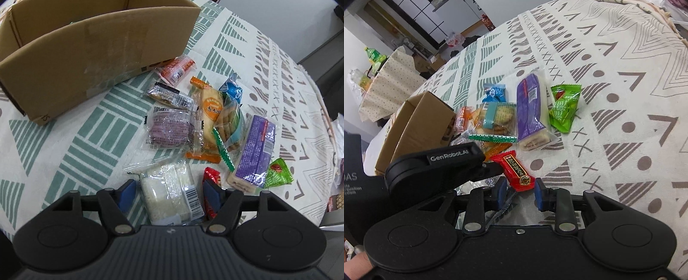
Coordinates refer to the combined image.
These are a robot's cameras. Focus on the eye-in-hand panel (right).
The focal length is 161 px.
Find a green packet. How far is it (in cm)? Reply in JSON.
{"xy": [563, 107], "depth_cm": 17.8}
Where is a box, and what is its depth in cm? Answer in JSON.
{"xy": [415, 129], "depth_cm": 22.5}
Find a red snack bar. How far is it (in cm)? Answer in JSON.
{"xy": [516, 170], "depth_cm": 17.0}
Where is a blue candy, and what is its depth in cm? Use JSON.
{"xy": [494, 93], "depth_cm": 25.3}
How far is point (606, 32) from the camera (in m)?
0.21
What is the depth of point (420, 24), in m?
2.00
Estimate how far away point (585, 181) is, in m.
0.15
